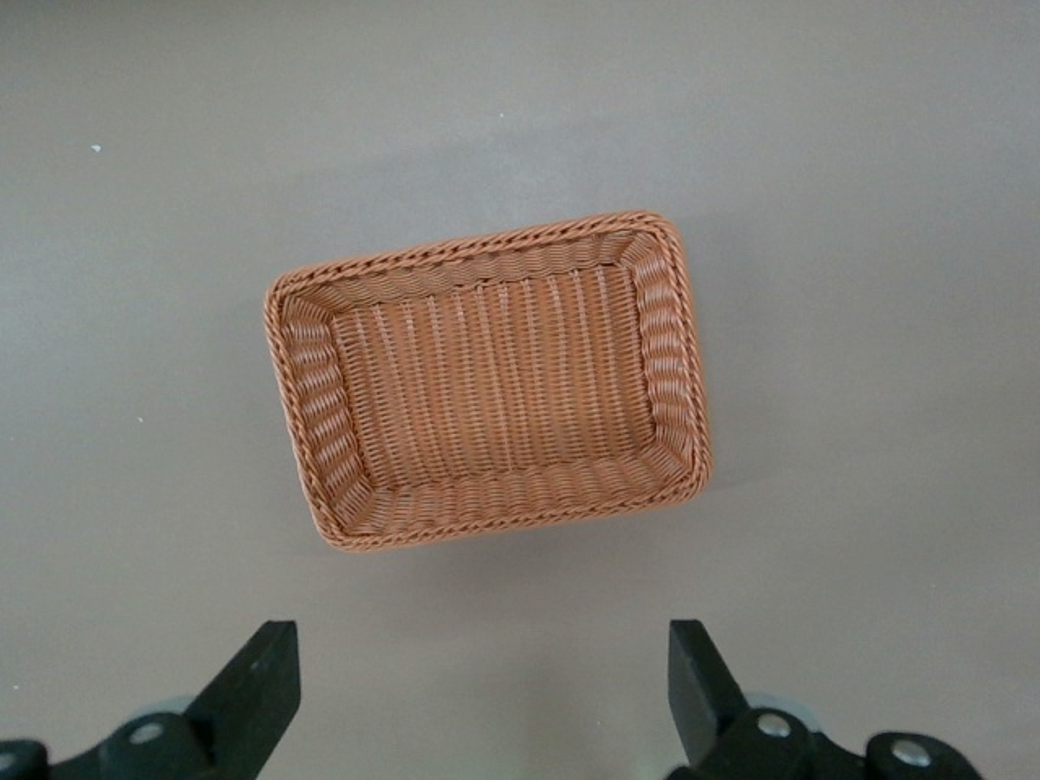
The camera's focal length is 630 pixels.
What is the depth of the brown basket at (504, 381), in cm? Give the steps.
True size: about 34.3 cm
Edge pixels: (288, 418), (695, 349)
Size in the image = sqrt((695 - 288)^2 + (418 - 349)^2) = 413 px
Depth = focal length * true size / size in the image = 630 * 34.3 / 413 = 52.3 cm
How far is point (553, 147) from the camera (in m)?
0.549
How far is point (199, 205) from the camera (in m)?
0.563
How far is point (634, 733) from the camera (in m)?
0.637
